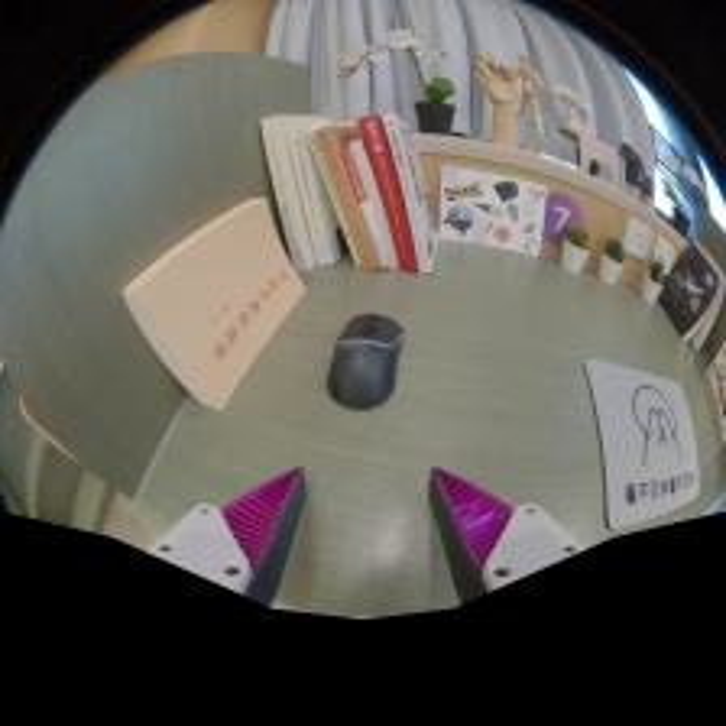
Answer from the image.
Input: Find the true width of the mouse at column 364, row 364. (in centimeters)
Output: ~5.4 cm
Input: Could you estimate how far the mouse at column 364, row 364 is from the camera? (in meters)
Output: ~0.240 m
